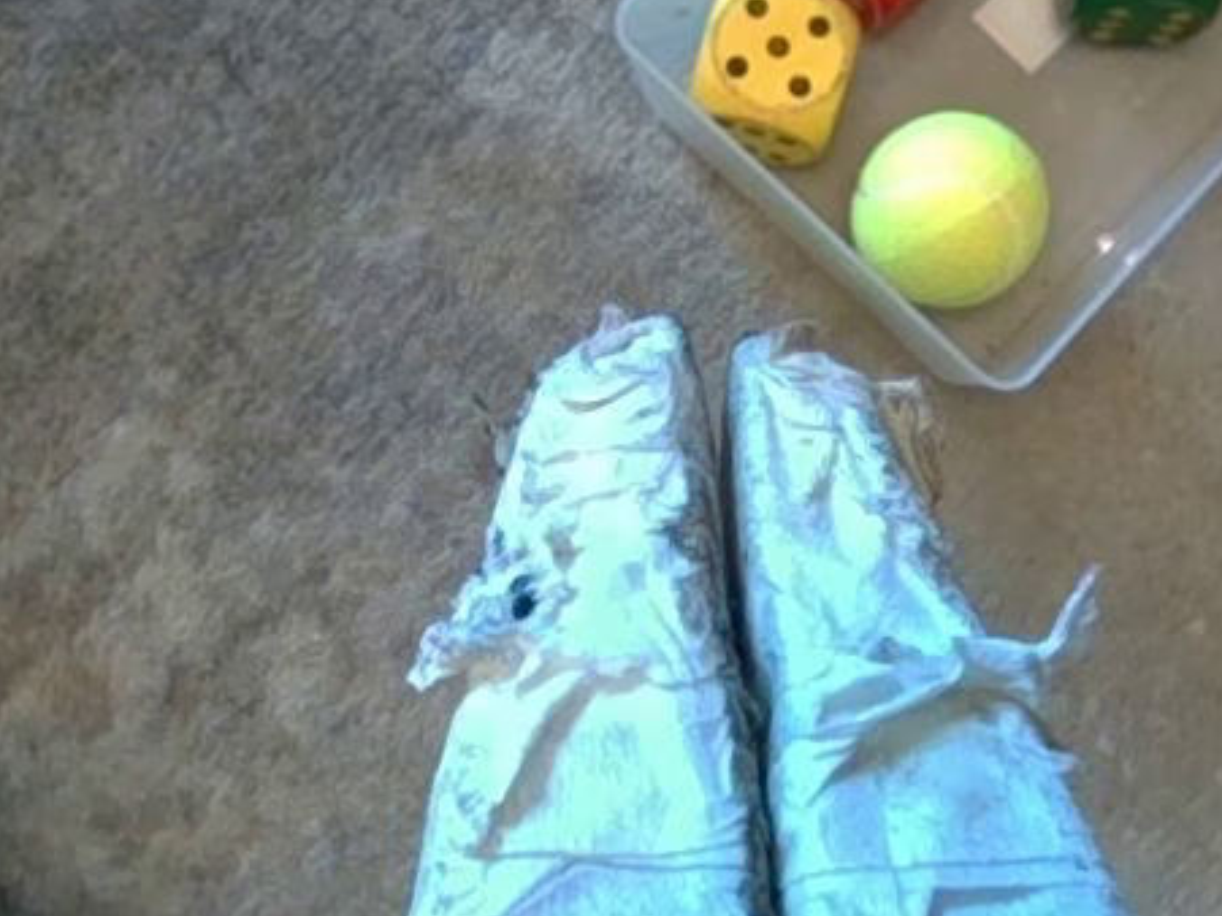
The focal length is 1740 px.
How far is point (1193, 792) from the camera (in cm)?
60.7
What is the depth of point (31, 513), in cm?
62.4
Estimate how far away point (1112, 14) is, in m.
0.60
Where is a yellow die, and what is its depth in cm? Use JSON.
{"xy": [778, 66], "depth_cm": 57.9}
